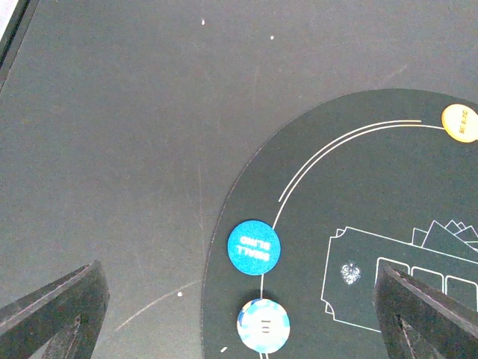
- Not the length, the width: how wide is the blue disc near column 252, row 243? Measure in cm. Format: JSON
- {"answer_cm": 4.8}
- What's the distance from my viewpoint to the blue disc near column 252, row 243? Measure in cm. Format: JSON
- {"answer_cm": 26.6}
